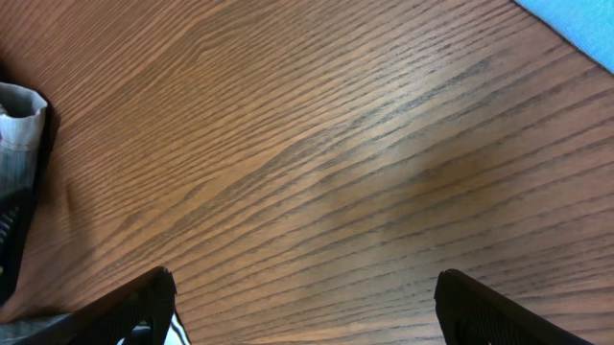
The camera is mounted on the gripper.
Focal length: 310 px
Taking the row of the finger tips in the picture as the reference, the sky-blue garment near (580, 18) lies above it.
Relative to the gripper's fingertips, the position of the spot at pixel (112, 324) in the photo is lower.
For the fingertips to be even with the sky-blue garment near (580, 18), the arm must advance 8.1 cm.
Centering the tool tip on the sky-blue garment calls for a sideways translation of 12.2 cm to the right.
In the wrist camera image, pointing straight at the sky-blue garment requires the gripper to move up.
